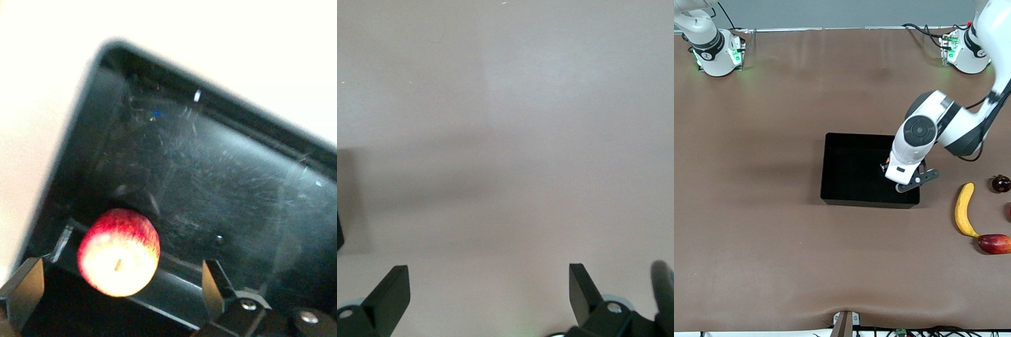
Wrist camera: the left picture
Input: Estimate the straight-line distance from the gripper tips to the apple near (119, 251).
Output: 5.8 centimetres
